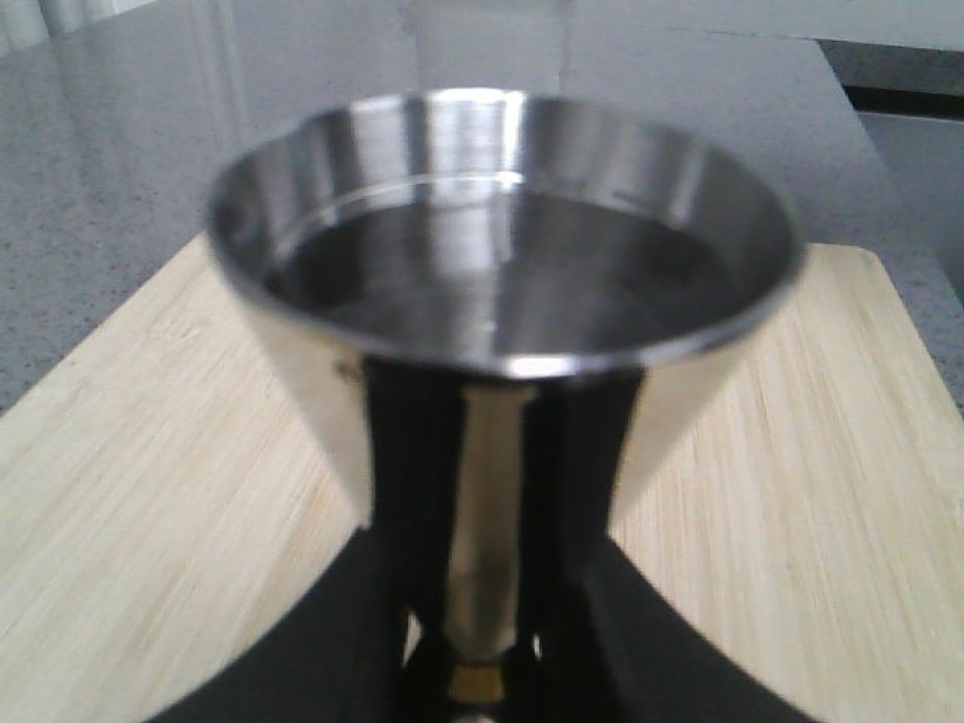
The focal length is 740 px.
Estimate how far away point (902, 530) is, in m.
0.190
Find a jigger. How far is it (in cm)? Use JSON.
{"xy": [497, 285], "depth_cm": 9.8}
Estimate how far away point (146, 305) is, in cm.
26.6
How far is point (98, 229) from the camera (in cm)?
34.9
